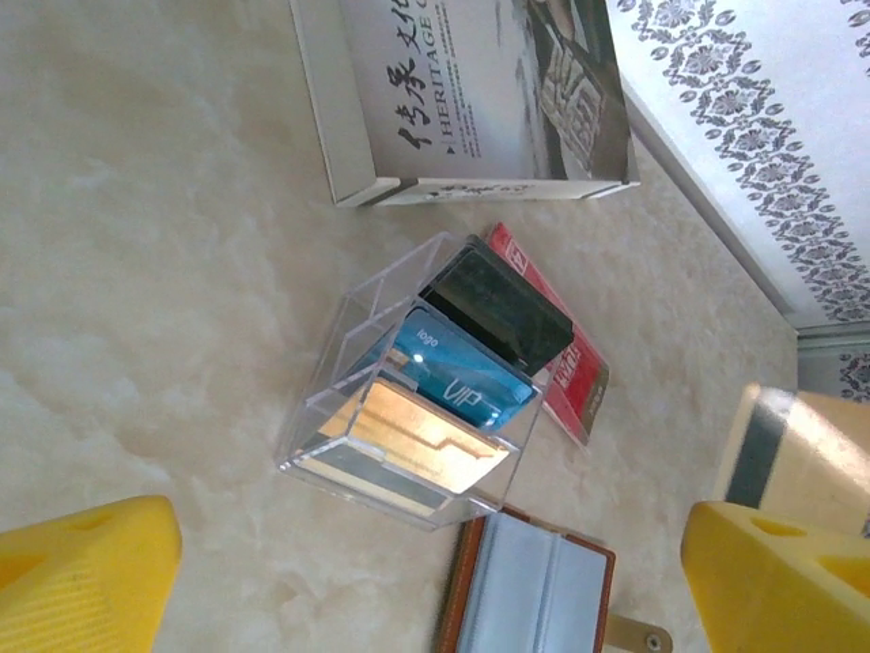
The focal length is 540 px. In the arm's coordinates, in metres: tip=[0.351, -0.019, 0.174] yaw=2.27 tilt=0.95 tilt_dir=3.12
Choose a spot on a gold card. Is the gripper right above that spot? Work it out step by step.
Gold card: at (401, 427)
Going straight down, the gripper lands at: (153, 477)
Error right in the picture ≈ 0.092 m
Error up in the picture ≈ 0.021 m
Picture right, in the arm's axes = (cos(yaw), sin(yaw)) = (cos(2.27), sin(2.27)) = (-0.644, 0.765)
Picture up, in the arm's axes = (-sin(yaw), cos(yaw)) = (-0.765, -0.644)
Move = error right * picture right + error up * picture up = 0.092 * (-0.644, 0.765) + 0.021 * (-0.765, -0.644) = (-0.075, 0.057) m
Target = tip + move = (0.351, -0.019) + (-0.075, 0.057) = (0.276, 0.038) m
Distance to move = sqrt((-0.075)^2 + 0.057^2) = 0.094 m
Lined up (within 0.02 m)? 0.094 >= 0.02, so no
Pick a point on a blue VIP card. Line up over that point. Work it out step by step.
Blue VIP card: at (454, 372)
Going straight down, the gripper lands at: (153, 477)
Error right in the picture ≈ 0.114 m
Error up in the picture ≈ 0.048 m
Picture right, in the arm's axes = (cos(yaw), sin(yaw)) = (cos(2.27), sin(2.27)) = (-0.644, 0.765)
Picture up, in the arm's axes = (-sin(yaw), cos(yaw)) = (-0.765, -0.644)
Move = error right * picture right + error up * picture up = 0.114 * (-0.644, 0.765) + 0.048 * (-0.765, -0.644) = (-0.110, 0.056) m
Target = tip + move = (0.351, -0.019) + (-0.110, 0.056) = (0.241, 0.037) m
Distance to move = sqrt((-0.110)^2 + 0.056^2) = 0.123 m
Lined up to begin with (within 0.02 m)? 0.123 >= 0.02, so no
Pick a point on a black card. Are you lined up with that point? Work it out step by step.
Black card: at (496, 304)
Going straight down, the gripper lands at: (153, 477)
Error right in the picture ≈ 0.127 m
Error up in the picture ≈ 0.080 m
Picture right, in the arm's axes = (cos(yaw), sin(yaw)) = (cos(2.27), sin(2.27)) = (-0.644, 0.765)
Picture up, in the arm's axes = (-sin(yaw), cos(yaw)) = (-0.765, -0.644)
Move = error right * picture right + error up * picture up = 0.127 * (-0.644, 0.765) + 0.080 * (-0.765, -0.644) = (-0.143, 0.046) m
Target = tip + move = (0.351, -0.019) + (-0.143, 0.046) = (0.208, 0.027) m
Distance to move = sqrt((-0.143)^2 + 0.046^2) = 0.150 m
Lined up (within 0.02 m)? 0.150 >= 0.02, so no
